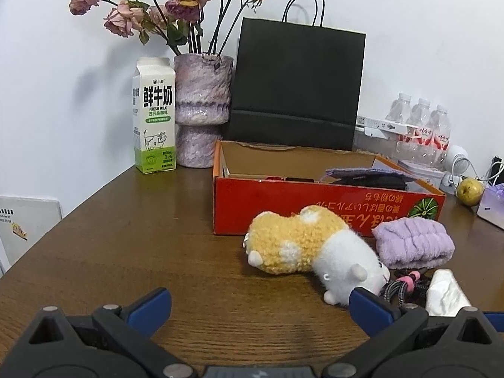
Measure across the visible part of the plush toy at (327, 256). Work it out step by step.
Real size ≈ 13.2 cm
Opposite edges: (253, 219), (384, 284)
Size in the image = sqrt((384 - 253)^2 + (284 - 219)^2) = 146 px
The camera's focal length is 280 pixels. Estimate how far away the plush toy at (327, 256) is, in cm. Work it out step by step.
Depth = focal length * real size / size in the image = 280 * 13.2 / 146 = 25.3 cm
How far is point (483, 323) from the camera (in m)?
0.07
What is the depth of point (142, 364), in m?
0.06
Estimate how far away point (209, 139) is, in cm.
55.4
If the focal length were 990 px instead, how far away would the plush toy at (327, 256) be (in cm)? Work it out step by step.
Depth = focal length * real size / size in the image = 990 * 13.2 / 146 = 89.5 cm
